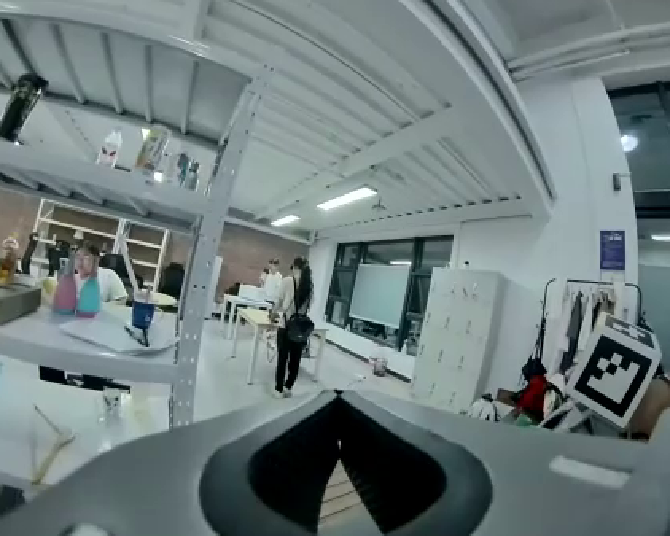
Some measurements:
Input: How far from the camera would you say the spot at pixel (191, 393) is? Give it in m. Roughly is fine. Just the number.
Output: 0.5
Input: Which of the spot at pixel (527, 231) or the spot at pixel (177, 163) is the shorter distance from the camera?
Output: spot at pixel (177, 163)
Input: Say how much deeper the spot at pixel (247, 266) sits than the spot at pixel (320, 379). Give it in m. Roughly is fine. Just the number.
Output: 2.3
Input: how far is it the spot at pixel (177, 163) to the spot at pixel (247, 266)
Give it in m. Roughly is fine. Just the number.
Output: 5.3
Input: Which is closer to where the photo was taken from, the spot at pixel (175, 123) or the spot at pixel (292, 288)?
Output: spot at pixel (175, 123)
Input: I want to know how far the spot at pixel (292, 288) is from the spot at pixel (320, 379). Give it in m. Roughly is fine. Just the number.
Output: 1.5
